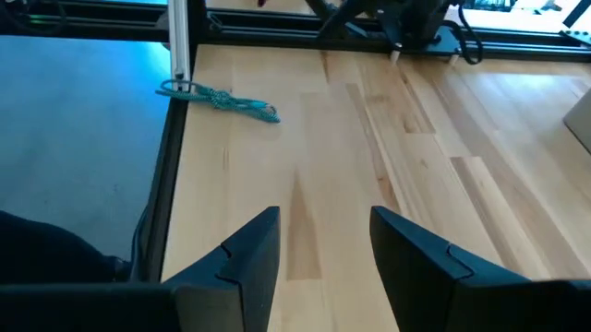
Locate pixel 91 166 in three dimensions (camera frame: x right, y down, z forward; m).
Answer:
(-0.834, 0.000, 1.180)

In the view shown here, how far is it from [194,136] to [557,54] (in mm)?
645

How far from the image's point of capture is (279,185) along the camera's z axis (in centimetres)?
31.0

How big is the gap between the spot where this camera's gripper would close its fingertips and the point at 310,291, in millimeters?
165

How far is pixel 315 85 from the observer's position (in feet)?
1.376

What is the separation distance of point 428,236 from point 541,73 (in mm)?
613

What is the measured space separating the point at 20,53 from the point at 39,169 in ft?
2.764

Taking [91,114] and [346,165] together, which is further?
[91,114]

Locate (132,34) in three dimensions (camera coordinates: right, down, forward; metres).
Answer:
(-0.245, -0.191, 0.429)

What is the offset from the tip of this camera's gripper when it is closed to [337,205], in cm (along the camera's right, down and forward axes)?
(2.6, 2.1, 19.6)

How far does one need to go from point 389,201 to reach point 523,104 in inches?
12.33

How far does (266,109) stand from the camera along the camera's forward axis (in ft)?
1.217

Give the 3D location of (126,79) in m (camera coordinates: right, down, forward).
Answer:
(-0.868, -0.431, 1.476)

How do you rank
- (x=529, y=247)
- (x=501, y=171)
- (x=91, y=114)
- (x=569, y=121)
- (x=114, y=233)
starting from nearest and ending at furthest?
(x=529, y=247) < (x=501, y=171) < (x=569, y=121) < (x=114, y=233) < (x=91, y=114)

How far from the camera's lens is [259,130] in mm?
354

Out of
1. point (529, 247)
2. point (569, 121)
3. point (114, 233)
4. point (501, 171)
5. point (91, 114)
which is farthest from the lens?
point (91, 114)

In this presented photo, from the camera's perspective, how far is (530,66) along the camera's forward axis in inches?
20.75

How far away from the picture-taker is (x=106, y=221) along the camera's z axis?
1.055 m

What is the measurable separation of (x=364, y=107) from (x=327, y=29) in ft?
0.459

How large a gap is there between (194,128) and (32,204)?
1121 millimetres

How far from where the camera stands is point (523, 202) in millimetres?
337

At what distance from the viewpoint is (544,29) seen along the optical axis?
1.944 feet

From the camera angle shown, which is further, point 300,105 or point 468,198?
point 300,105

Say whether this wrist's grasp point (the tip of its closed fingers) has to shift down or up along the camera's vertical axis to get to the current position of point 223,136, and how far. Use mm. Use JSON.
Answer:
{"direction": "up", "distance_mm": 52}

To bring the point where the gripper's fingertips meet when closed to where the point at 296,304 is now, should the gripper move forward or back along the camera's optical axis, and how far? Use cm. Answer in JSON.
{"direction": "forward", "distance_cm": 13.3}

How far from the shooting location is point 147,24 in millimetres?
441

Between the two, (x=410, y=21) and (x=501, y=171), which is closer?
(x=501, y=171)
